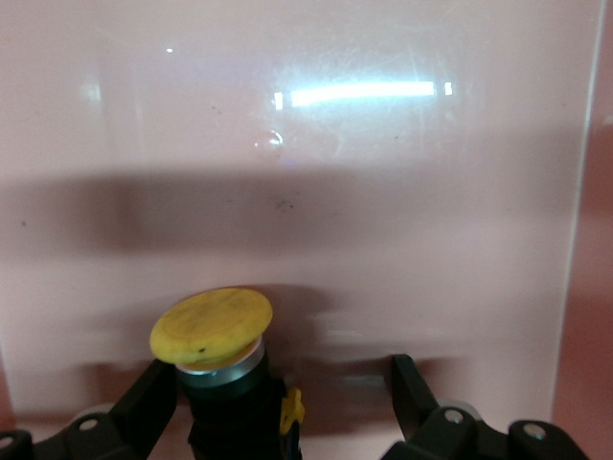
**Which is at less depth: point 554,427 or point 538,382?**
Point 554,427

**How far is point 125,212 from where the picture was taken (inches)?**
About 5.2 inches

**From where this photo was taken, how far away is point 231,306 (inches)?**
About 5.0 inches

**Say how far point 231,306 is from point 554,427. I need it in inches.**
About 3.9 inches

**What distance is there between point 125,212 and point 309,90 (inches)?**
About 3.0 inches

